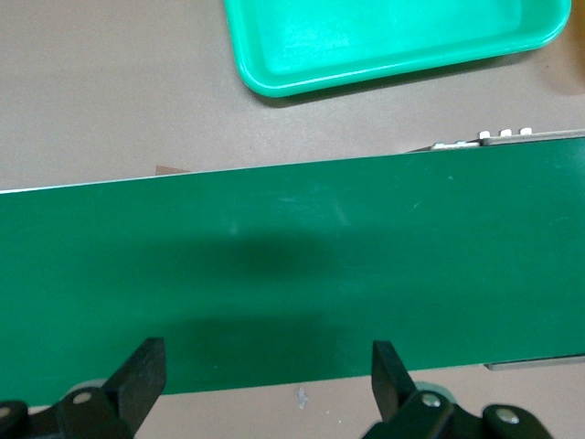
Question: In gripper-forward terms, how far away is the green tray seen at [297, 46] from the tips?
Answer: Approx. 144 mm.

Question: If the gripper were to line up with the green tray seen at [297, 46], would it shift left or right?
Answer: Confirmed: right.

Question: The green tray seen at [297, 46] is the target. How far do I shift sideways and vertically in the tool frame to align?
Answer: It's 14 mm right and 186 mm up.

